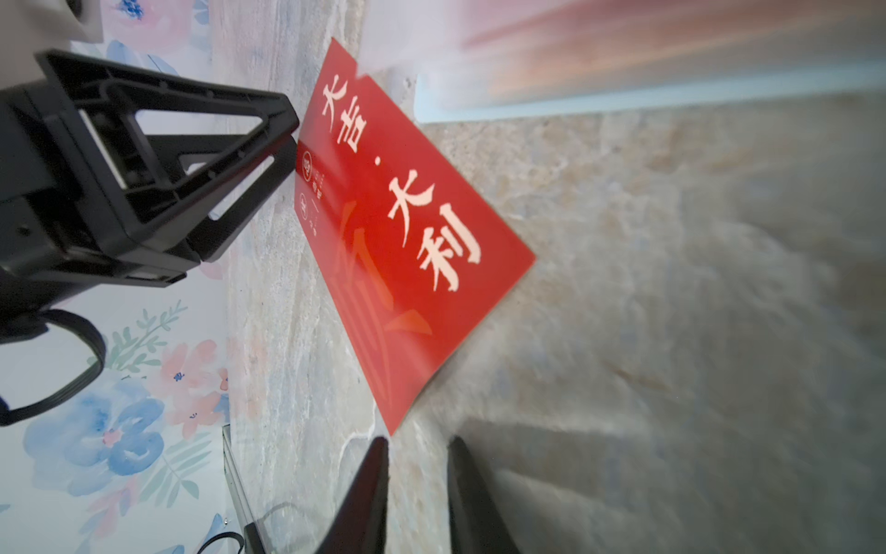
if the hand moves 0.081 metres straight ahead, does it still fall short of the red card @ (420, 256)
No.
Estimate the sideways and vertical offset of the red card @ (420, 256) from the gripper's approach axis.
Left: 0.002 metres and up: 0.046 metres.
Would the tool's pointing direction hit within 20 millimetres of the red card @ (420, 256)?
No.
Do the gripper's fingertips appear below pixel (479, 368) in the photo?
Yes.
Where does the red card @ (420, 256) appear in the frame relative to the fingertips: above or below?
Above.
